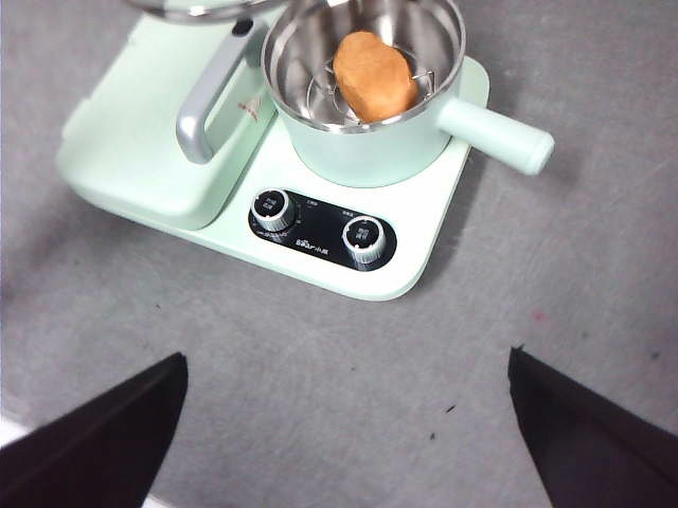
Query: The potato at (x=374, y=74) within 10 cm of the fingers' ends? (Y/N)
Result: N
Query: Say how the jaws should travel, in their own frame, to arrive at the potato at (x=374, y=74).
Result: 2.0 cm right / 6.7 cm up / 28.2 cm forward
